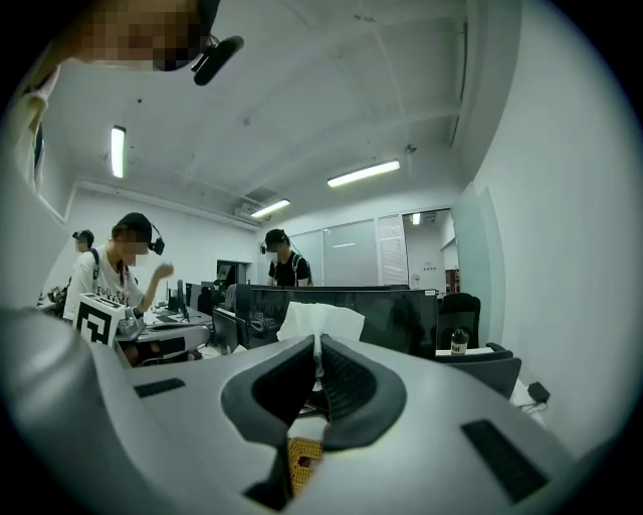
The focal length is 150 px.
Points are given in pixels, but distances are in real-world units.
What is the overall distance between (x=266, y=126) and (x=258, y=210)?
1867 mm

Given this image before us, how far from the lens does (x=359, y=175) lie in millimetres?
2199

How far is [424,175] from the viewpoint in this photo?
2.307 meters

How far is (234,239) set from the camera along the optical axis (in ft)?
13.706

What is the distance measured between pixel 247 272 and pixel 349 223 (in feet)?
11.809

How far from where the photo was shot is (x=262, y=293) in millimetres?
539

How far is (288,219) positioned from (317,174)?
4.569 feet

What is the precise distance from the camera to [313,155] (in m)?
2.625

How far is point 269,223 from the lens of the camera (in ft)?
14.264

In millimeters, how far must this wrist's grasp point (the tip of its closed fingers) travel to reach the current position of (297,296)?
363

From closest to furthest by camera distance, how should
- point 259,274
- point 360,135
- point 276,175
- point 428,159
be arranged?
1. point 360,135
2. point 428,159
3. point 276,175
4. point 259,274

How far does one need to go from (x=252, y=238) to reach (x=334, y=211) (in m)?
2.911

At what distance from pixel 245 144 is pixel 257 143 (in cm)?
21.9

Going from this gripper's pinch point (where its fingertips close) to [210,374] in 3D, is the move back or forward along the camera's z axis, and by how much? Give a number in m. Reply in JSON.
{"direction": "back", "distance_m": 0.058}

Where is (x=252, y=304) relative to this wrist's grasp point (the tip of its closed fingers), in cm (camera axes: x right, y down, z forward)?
(-26.2, 12.0, 45.0)

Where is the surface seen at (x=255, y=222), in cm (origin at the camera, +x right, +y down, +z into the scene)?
(-201.3, -115.6, 439.4)

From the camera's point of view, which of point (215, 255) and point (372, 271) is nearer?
point (372, 271)

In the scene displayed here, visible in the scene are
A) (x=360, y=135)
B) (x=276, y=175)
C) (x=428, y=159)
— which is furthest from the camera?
(x=276, y=175)

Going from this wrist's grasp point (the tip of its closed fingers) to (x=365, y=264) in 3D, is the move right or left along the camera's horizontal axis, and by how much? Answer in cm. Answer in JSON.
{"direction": "right", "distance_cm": 85.8}

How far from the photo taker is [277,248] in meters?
1.366

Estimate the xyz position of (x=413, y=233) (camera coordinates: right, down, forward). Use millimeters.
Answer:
(1711, -490, 2538)

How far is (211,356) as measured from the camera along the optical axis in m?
0.748

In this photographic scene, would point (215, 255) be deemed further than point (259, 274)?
No

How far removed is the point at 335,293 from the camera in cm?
40.1

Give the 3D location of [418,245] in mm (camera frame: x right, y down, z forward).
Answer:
(1776, -262, 2486)

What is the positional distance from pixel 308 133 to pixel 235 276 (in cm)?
427.7

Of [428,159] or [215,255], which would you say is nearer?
[428,159]
